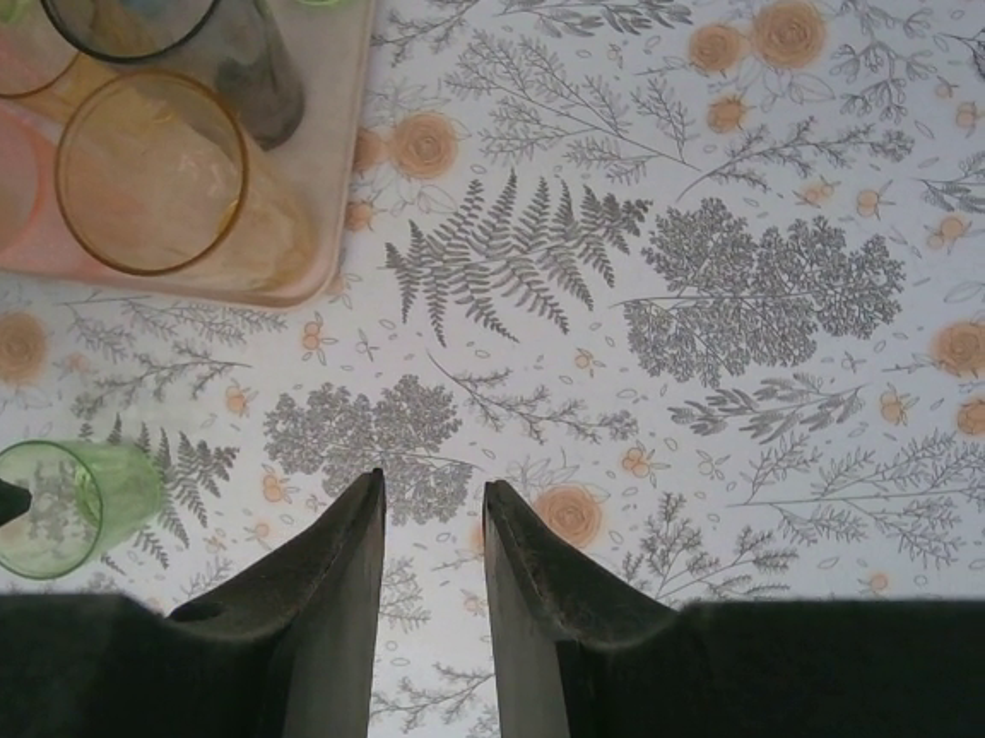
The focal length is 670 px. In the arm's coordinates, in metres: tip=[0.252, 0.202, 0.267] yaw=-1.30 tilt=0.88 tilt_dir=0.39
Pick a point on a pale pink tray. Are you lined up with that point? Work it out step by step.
Pale pink tray: pixel (325, 35)
Going straight down, the gripper lands at: (497, 441)
Offset right in the picture ≈ -0.104 m
Offset up in the picture ≈ 0.243 m
Picture right, in the arm's axes = (cos(yaw), sin(yaw)) = (cos(-1.30), sin(-1.30)) = (0.267, -0.964)
Picture up, in the arm's axes = (-sin(yaw), cos(yaw)) = (0.964, 0.267)
Move = offset right × picture right + offset up × picture up = -0.104 × (0.267, -0.964) + 0.243 × (0.964, 0.267) = (0.206, 0.165) m
Goal = tip + move = (0.252, 0.202) + (0.206, 0.165) = (0.458, 0.367) m
Distance to move = √(0.206² + 0.165²) = 0.264 m
Lined up (within 0.02 m)? 0.264 ≥ 0.02, so no
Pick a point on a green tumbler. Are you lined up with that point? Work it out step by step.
Green tumbler: pixel (70, 533)
Going straight down, the gripper lands at: (497, 441)
Offset right in the picture ≈ -0.253 m
Offset up in the picture ≈ -0.058 m
Picture right, in the arm's axes = (cos(yaw), sin(yaw)) = (cos(-1.30), sin(-1.30)) = (0.267, -0.964)
Picture up, in the arm's axes = (-sin(yaw), cos(yaw)) = (0.964, 0.267)
Move = offset right × picture right + offset up × picture up = -0.253 × (0.267, -0.964) + (-0.058) × (0.964, 0.267) = (-0.123, 0.228) m
Goal = tip + move = (0.252, 0.202) + (-0.123, 0.228) = (0.129, 0.430) m
Distance to move = √((-0.123)² + 0.228²) = 0.259 m
Lined up (within 0.02 m)? 0.259 ≥ 0.02, so no
